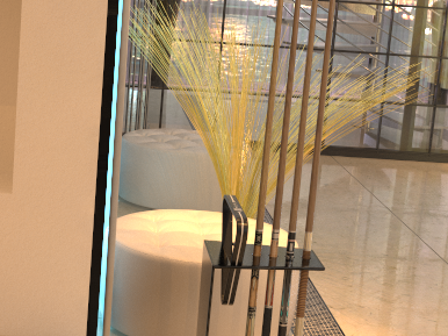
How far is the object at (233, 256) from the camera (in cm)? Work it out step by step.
Endpoints: (236, 198), (231, 304)
True size ≈ 30.8 cm
Size in pixels = sqrt((236 - 231)^2 + (304 - 198)^2) = 106 px
Focal length ≈ 1030 px
Distance = focal length * true size / size in pixels = 1030 * 30.8 / 106 = 299.3 cm
